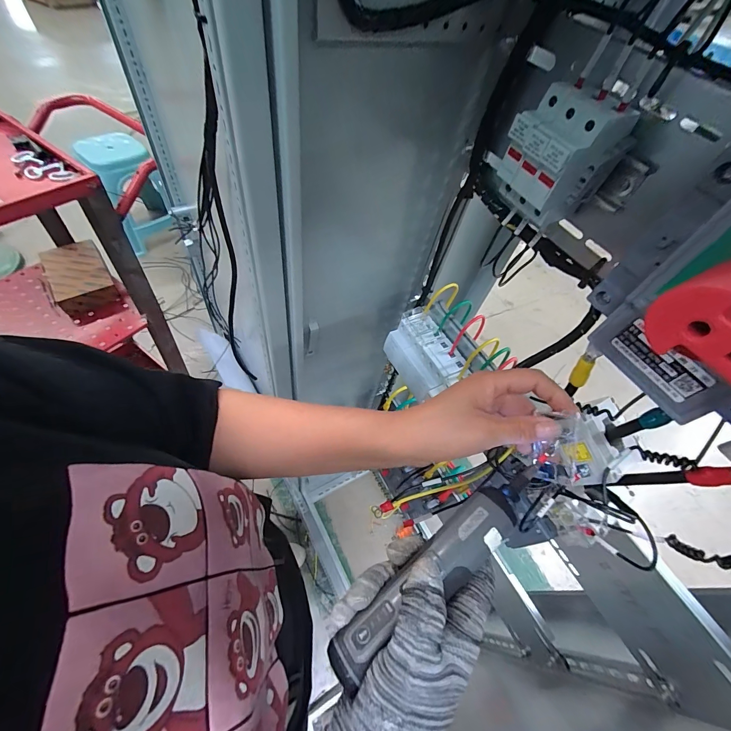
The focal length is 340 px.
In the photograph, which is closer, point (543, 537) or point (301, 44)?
point (301, 44)

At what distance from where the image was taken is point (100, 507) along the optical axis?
162 mm

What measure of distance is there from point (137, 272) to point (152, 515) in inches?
31.32

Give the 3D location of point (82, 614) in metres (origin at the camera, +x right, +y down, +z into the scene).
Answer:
(-0.116, 0.102, 0.139)

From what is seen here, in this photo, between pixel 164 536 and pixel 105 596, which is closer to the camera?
pixel 105 596

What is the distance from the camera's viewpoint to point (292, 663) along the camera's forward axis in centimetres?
29.2

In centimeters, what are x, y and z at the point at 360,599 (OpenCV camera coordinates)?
(-0.3, 15.0, 21.7)

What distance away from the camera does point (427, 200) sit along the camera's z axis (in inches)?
17.89

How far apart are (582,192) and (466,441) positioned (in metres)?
0.212

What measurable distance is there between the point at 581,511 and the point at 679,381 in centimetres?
17.9

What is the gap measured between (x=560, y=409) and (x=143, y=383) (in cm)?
33.3

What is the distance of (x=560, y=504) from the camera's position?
1.078 feet

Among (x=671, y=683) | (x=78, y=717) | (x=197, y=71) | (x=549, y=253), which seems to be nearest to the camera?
(x=78, y=717)

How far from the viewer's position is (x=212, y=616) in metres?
0.184

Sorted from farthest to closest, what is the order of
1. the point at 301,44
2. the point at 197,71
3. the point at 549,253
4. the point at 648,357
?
the point at 197,71
the point at 549,253
the point at 301,44
the point at 648,357

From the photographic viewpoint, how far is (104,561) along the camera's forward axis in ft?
0.510

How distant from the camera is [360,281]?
0.522m

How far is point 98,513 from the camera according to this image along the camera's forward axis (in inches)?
6.32

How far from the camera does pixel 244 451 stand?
12.16 inches

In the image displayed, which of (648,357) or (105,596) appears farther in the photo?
(648,357)

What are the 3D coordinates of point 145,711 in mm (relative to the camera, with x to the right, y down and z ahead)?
(-96, 152, 148)

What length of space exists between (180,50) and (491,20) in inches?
29.84

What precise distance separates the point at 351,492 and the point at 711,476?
3.949 feet
